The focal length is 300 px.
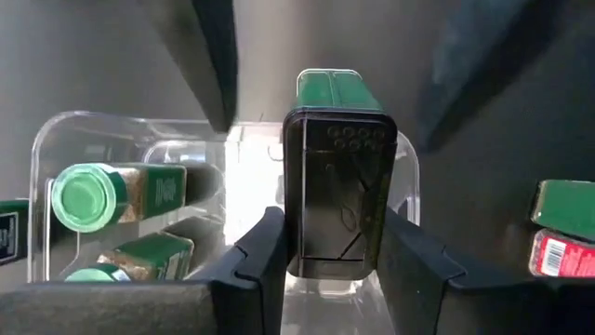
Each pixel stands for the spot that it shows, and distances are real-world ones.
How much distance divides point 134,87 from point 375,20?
0.25 meters

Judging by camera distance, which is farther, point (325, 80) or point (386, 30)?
point (386, 30)

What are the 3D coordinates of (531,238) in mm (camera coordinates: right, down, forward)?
(221, 65, 285)

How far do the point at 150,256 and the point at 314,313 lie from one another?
16.3cm

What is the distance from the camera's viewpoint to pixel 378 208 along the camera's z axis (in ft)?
0.26

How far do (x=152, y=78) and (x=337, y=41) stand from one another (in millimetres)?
191

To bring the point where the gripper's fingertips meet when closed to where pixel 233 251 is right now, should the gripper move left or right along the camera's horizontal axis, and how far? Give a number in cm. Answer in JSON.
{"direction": "left", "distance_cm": 2.6}

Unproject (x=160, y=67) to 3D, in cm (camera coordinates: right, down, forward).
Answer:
(-14.3, -10.5, 30.5)

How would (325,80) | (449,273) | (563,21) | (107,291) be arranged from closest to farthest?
(107,291)
(449,273)
(325,80)
(563,21)

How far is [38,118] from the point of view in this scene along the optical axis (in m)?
0.31

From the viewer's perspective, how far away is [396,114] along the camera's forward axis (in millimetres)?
292

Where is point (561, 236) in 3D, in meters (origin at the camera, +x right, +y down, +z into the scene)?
(0.217, 0.055, 0.247)

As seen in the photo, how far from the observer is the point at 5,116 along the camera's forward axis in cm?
31.6

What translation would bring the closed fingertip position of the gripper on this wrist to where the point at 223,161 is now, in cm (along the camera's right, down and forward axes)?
(-8.7, -2.8, 19.1)

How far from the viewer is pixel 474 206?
11.36 inches

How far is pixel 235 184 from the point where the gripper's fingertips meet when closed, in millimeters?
205

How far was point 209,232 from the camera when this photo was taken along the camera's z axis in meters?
0.30

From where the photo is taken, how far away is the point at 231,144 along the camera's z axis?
0.984ft

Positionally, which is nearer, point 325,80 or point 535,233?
point 325,80

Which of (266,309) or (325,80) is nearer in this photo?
(266,309)

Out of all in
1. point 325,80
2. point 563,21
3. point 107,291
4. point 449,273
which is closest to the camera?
point 107,291

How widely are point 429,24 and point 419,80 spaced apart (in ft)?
0.18

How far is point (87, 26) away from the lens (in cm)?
31.0

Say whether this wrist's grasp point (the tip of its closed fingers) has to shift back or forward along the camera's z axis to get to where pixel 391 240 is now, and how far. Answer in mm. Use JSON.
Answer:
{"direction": "back", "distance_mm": 26}

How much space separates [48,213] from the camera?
0.21 m

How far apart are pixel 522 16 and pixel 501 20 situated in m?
0.02

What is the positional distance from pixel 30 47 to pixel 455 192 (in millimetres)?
460
